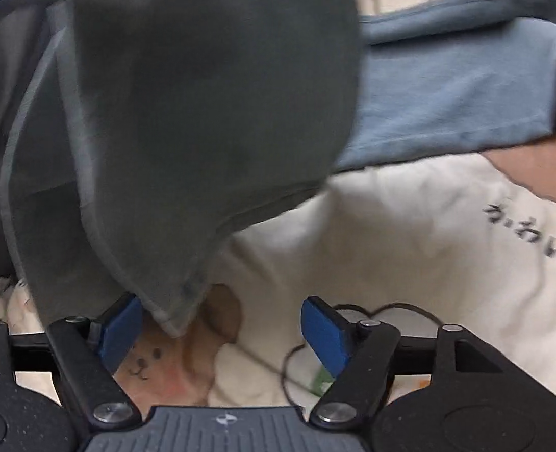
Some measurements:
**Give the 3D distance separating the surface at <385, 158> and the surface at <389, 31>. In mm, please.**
Approximately 151 mm.

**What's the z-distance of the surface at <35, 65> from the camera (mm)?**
Approximately 494 mm.

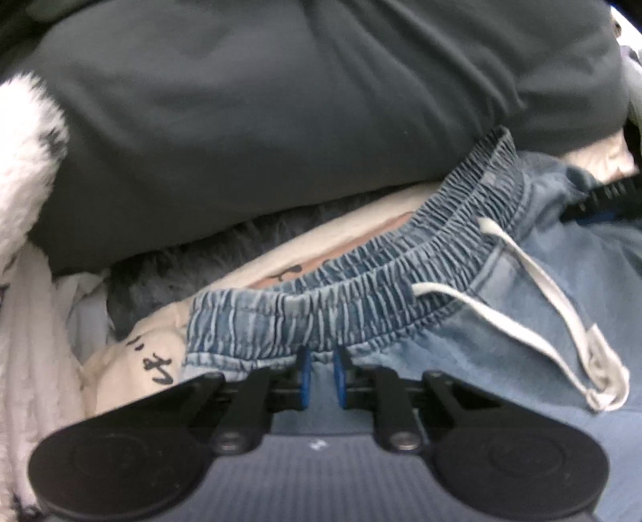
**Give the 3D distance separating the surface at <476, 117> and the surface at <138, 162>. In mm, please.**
Approximately 252 mm.

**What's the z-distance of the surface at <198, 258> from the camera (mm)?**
Approximately 215 mm.

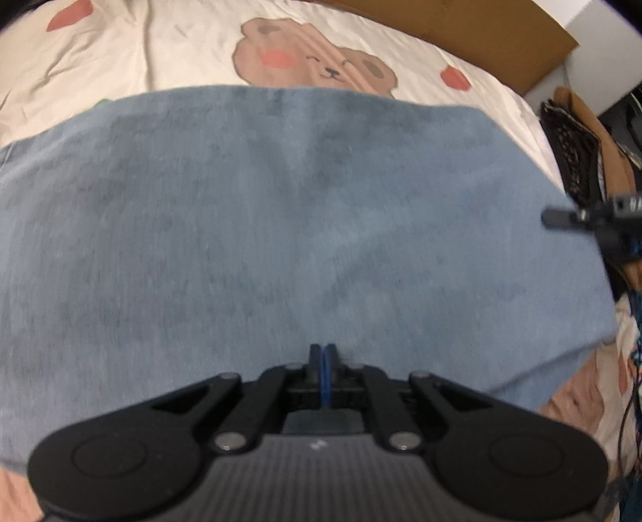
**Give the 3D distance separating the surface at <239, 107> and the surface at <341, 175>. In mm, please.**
Approximately 84 mm.

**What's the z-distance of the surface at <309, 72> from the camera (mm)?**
Approximately 241 mm.

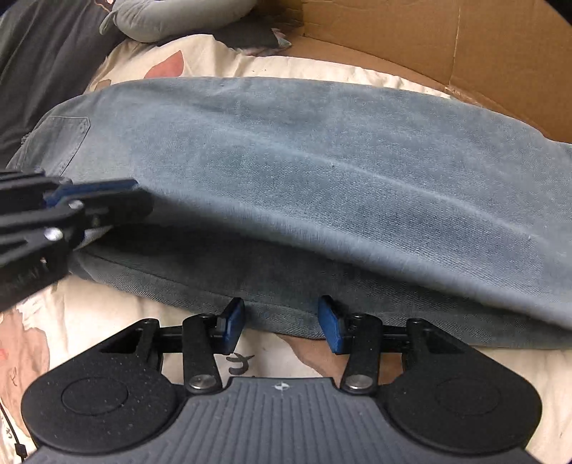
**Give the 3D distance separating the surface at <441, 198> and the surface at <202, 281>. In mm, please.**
Approximately 170 mm.

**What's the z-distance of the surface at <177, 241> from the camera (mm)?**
Approximately 192 mm.

